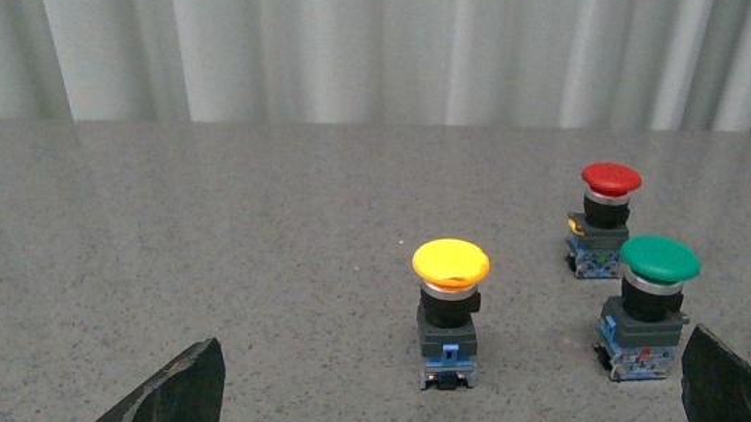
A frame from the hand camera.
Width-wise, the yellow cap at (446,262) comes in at 3.7 centimeters.
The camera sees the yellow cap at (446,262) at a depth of 27.3 centimeters.
